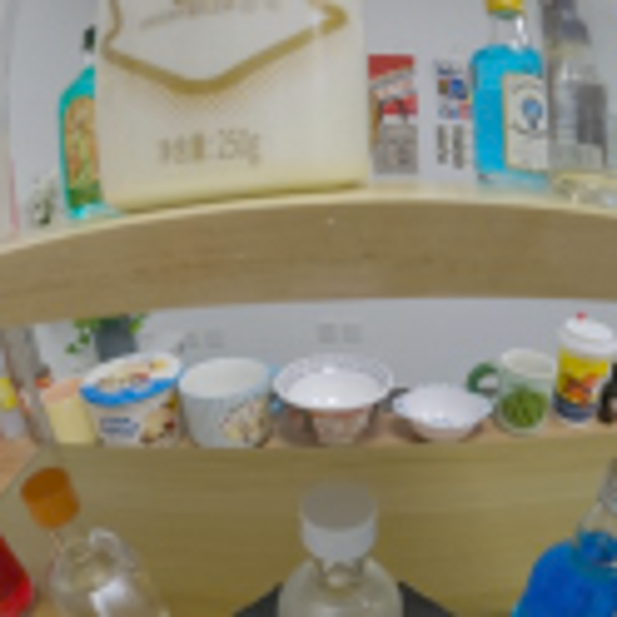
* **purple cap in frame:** No.
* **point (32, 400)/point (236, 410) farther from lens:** Point (236, 410).
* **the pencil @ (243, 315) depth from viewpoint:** Not in the image.
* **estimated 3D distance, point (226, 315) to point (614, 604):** 198 centimetres.
